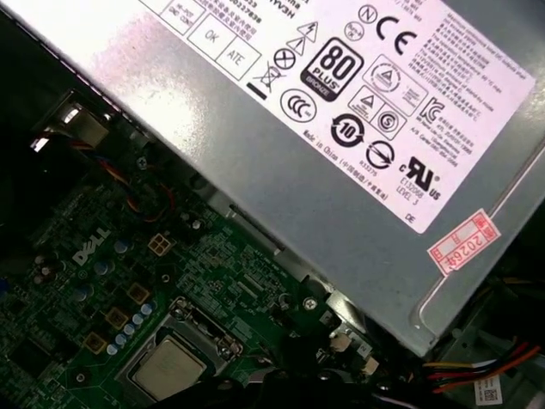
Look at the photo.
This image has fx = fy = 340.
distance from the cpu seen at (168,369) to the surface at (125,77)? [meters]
0.179
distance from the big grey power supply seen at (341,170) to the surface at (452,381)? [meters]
0.158
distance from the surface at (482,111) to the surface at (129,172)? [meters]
0.190
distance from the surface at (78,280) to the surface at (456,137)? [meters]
0.211
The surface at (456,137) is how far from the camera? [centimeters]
7.1
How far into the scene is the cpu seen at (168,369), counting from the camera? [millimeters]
195
